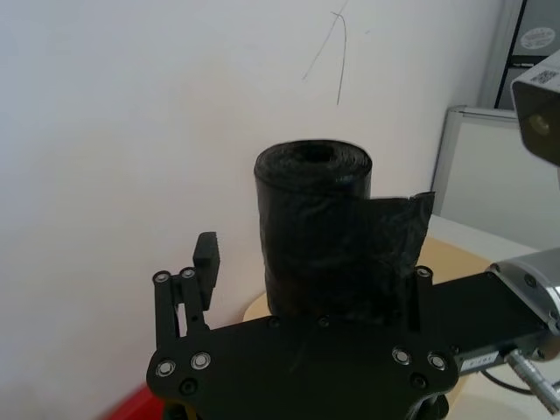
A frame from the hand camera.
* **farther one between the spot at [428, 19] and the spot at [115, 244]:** The spot at [428, 19].
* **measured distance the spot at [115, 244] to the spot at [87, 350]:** 10.0 cm.
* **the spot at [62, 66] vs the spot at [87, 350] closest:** The spot at [62, 66].
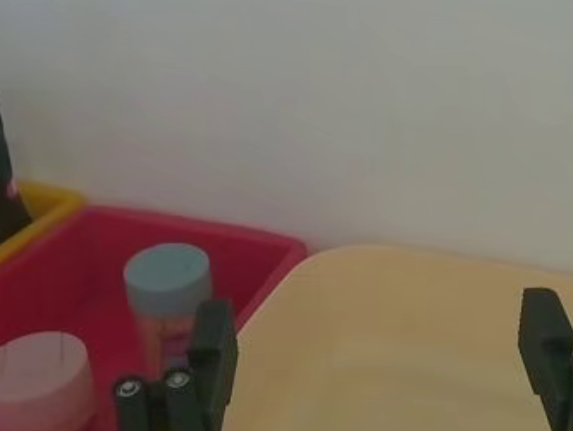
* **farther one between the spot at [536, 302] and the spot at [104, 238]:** The spot at [104, 238].
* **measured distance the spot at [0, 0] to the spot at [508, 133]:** 36.3 cm.
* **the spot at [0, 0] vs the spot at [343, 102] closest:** The spot at [343, 102].
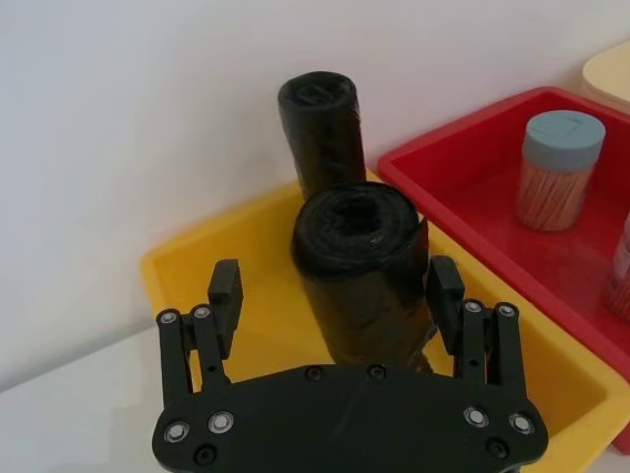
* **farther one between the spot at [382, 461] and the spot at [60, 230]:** The spot at [60, 230].
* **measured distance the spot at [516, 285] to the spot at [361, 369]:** 14.7 cm.
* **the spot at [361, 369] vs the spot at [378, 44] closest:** The spot at [361, 369].
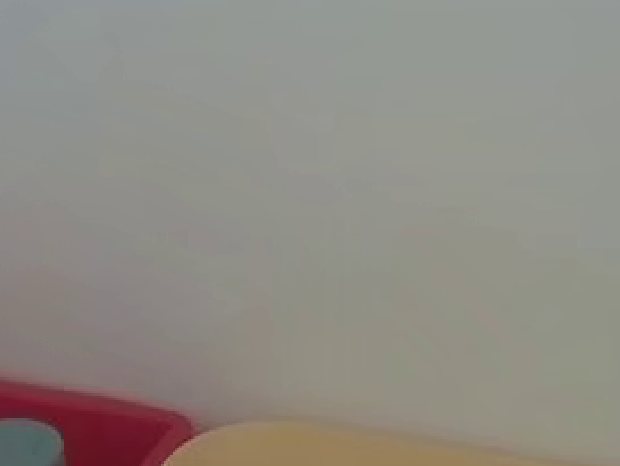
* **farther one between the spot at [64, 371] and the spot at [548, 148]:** The spot at [64, 371].
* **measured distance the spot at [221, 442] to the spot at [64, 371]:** 10.9 cm.
